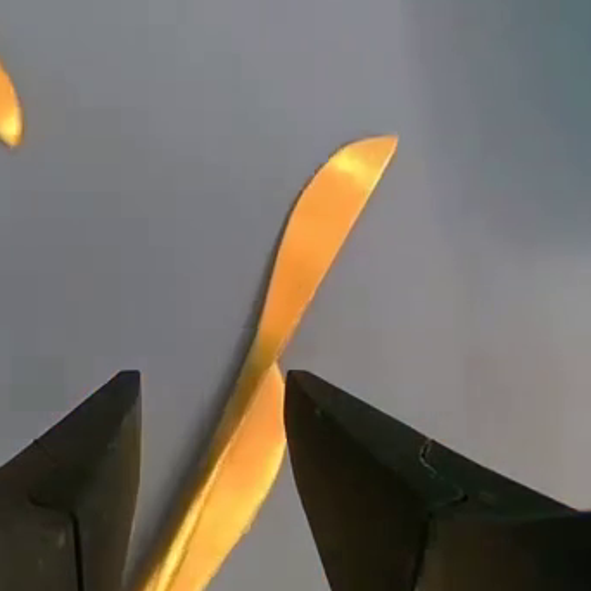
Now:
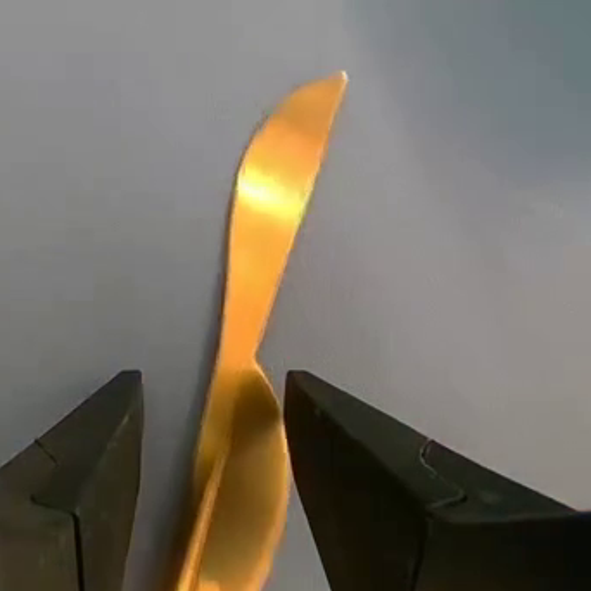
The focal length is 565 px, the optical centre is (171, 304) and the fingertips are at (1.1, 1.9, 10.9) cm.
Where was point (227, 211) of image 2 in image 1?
[277, 239]
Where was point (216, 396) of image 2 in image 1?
[236, 399]
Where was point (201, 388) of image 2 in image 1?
[224, 390]
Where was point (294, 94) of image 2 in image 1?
[352, 146]
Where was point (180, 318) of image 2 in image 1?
[217, 326]
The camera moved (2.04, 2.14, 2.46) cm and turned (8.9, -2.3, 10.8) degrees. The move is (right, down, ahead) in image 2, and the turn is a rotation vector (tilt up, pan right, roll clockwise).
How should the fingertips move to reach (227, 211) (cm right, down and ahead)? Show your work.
Same point in image 1: (277, 239)
Lens distortion: small
Corrected for the turn = (277, 239) rotated by (-8.9, 2.3, -10.8) degrees = (294, 306)
Disparity in y = 306 - 211 = 95 px
Pixels from centre = 306 - 304 = 2 px
Depth = (focal length * move down - pixels from centre * move ahead) / disparity = (565 * 2.14 - 2 * 2.46) / 95 = (1209.1 - 4.92) / 95 = 1204.18 / 95 = 12.7 cm
Right of the camera = (x - centre x) * depth / focal length = (227 - 171) * 12.7 / 565 = 1.3 cm
Down from the camera = (y - centre y) * depth / focal length = (211 - 304) * 12.7 / 565 = -2.1 cm
Offset = (right, down, depth) - fingertips = (1.3, -2.1, 12.7) - (1.1, 1.9, 10.9) = (0.2, -4.0, 1.8) cm
Between the fingers? no
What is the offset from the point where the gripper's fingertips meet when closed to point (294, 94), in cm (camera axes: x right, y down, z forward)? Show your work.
Same point in image 1: (352, 146)
Lens distortion: small
Corrected for the turn = (352, 146) rotated by (-8.9, 2.3, -10.8) degrees = (346, 203)
Disparity in y = 203 - 94 = 109 px
Pixels from centre = 203 - 304 = -101 px
Depth = (focal length * move down - pixels from centre * move ahead) / disparity = (565 * 2.14 - (-101) * 2.46) / 109 = (1209.1 - (-248.46)) / 109 = 1457.56 / 109 = 13.4 cm
Right of the camera = (x - centre x) * depth / focal length = (294 - 171) * 13.4 / 565 = 2.9 cm
Down from the camera = (y - centre y) * depth / focal length = (94 - 304) * 13.4 / 565 = -5.0 cm
Offset = (right, down, depth) - fingertips = (2.9, -5.0, 13.4) - (1.1, 1.9, 10.9) = (1.8, -6.9, 2.5) cm
Between the fingers? no
